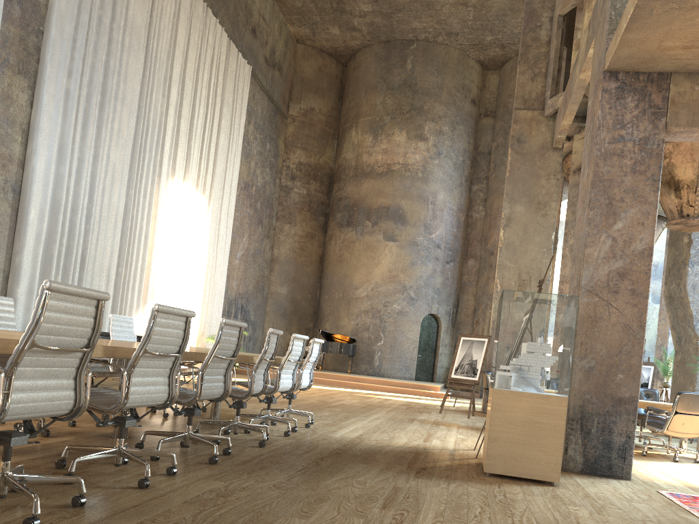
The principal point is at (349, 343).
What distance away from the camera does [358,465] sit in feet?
15.6

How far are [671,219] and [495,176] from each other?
11.1 m

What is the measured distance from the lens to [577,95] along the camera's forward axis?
10.1 meters

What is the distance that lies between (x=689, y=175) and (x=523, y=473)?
714 centimetres

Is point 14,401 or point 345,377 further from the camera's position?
point 345,377

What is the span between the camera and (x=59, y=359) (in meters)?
2.68

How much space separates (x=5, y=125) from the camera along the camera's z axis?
8.82 metres

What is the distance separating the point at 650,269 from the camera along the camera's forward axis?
18.4 ft

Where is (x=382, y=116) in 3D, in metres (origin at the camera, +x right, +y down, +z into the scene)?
(1.11, -7.57, 20.03)

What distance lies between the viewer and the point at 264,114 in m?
18.7

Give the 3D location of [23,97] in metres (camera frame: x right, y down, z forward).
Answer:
(-4.95, -3.73, 9.11)

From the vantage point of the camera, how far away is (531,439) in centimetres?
486

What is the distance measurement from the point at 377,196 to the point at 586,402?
50.1ft

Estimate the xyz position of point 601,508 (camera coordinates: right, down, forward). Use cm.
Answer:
(174, 114, 414)

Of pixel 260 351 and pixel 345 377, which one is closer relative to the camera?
pixel 345 377

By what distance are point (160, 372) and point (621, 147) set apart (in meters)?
4.73

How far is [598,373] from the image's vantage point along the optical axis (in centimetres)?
565

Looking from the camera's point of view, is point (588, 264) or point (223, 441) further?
point (588, 264)

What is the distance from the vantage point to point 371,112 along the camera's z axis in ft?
66.4

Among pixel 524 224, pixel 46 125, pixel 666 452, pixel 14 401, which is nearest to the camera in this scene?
pixel 14 401

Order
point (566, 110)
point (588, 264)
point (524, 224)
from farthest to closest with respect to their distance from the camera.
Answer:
1. point (524, 224)
2. point (566, 110)
3. point (588, 264)

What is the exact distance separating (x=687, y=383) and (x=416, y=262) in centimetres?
974

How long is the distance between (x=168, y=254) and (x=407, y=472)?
34.0 feet
